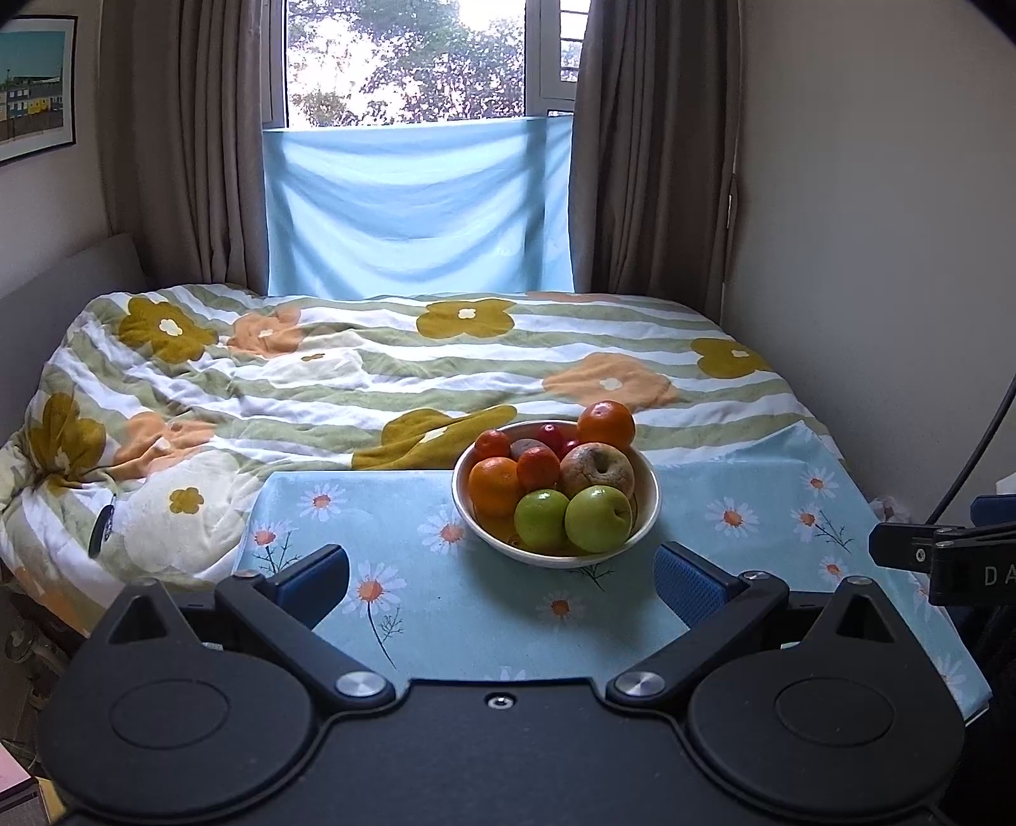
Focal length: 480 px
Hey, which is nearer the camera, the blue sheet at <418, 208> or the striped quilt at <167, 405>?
The striped quilt.
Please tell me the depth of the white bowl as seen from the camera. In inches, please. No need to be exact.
18 inches.
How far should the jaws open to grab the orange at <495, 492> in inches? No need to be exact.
2 inches.
